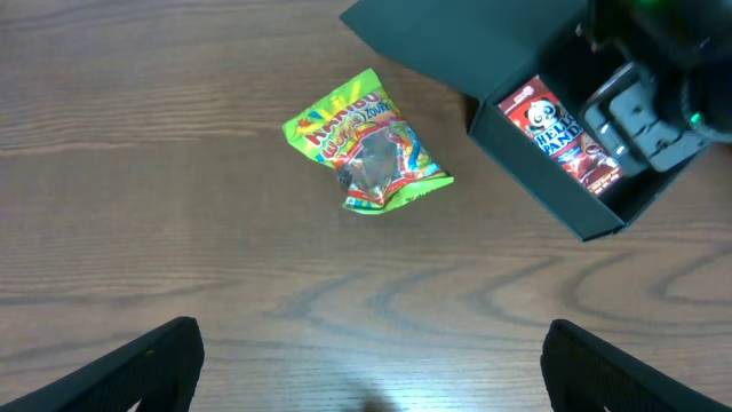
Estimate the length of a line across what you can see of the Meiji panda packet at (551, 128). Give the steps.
True size ≈ 13.6 cm
Endpoints: (517, 90), (606, 189)
Size in pixels = √((606 − 517)² + (189 − 90)²) = 133 px
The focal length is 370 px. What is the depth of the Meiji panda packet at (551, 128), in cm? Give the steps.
Distance from the camera = focal length × true size ÷ size in pixels = 370 × 13.6 ÷ 133 = 37.8 cm
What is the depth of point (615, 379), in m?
0.068
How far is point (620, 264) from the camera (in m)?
0.407
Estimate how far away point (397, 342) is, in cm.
40.3
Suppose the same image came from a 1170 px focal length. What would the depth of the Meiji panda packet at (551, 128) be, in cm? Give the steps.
Distance from the camera = focal length × true size ÷ size in pixels = 1170 × 13.6 ÷ 133 = 119.6 cm
